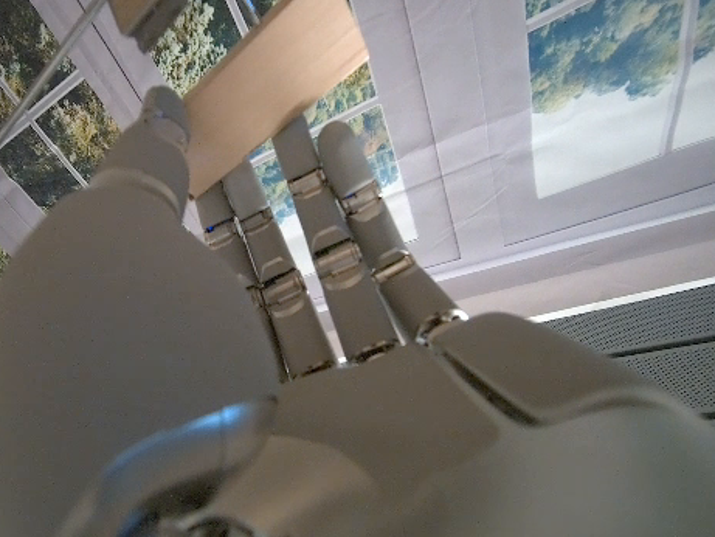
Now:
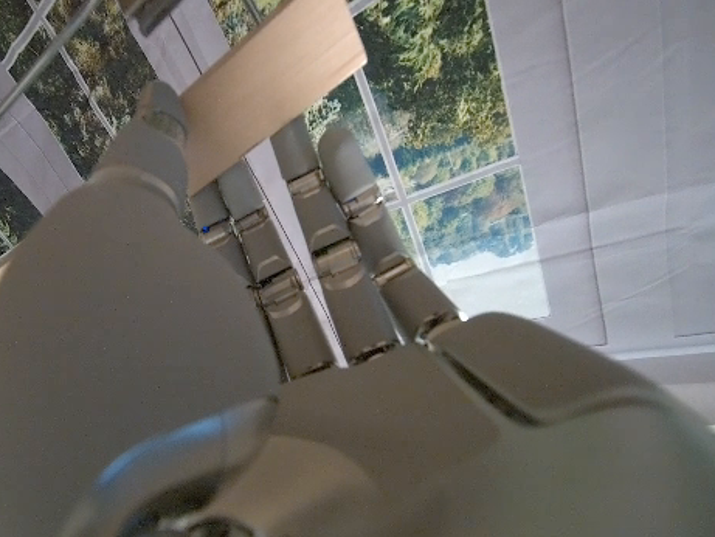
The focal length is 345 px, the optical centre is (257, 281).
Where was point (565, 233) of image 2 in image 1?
[420, 164]
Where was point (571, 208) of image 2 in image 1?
[422, 141]
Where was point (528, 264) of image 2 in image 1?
[397, 194]
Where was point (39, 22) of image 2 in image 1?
out of view
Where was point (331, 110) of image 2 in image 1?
[218, 56]
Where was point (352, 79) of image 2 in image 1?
[234, 25]
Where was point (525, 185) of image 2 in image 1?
[386, 122]
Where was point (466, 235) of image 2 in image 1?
hidden
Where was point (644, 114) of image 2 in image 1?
[463, 56]
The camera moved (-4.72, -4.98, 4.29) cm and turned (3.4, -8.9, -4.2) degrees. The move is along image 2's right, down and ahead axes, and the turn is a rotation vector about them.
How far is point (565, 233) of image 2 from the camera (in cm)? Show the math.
Same point in image 1: (420, 164)
Lens distortion: small, but non-square pixels can throw off triangulation
Estimated depth ≈ 38.6 cm
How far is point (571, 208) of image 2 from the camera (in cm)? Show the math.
Same point in image 1: (422, 141)
Lens distortion: small, but non-square pixels can throw off triangulation
Estimated depth ≈ 37.2 cm
